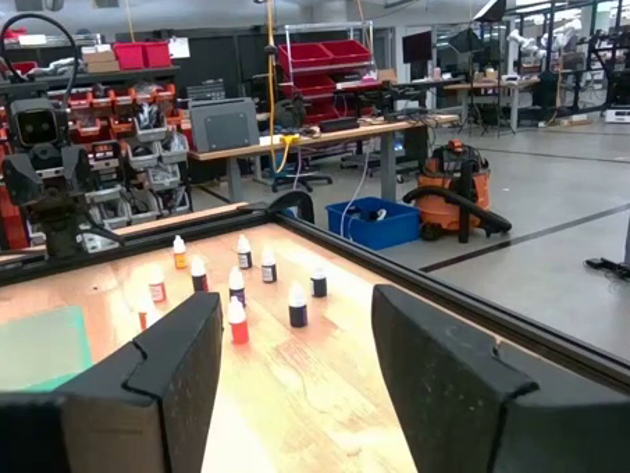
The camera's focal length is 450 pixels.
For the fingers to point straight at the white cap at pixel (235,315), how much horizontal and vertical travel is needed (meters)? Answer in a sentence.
To line the gripper up with the white cap at pixel (235,315), it should move 0.031 metres to the left and 0.187 metres down.
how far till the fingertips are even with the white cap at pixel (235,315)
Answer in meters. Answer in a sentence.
Along where the gripper points, the separation between its tips and the white cap at pixel (235,315) is 0.294 metres.
